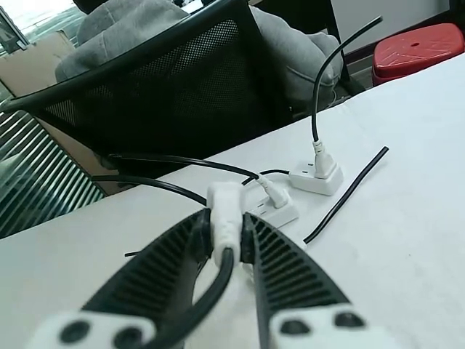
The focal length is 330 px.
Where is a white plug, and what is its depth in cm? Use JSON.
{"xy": [320, 177], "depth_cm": 32.5}
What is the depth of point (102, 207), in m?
0.533
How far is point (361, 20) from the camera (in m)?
1.776
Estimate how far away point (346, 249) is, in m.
0.279
